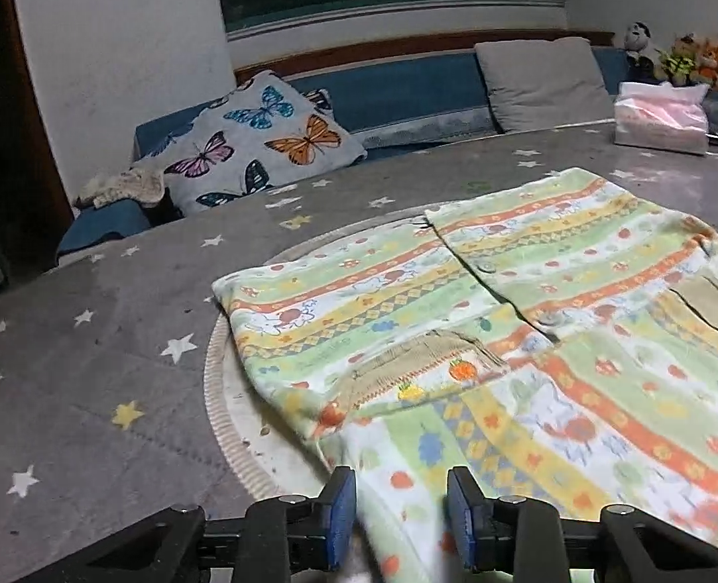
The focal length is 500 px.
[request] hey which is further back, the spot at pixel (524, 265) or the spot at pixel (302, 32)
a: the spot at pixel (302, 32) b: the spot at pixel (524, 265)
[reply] a: the spot at pixel (302, 32)
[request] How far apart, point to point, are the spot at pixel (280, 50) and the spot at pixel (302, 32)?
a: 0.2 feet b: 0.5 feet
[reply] b: 0.5 feet
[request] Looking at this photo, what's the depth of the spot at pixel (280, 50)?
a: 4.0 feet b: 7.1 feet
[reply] b: 7.1 feet
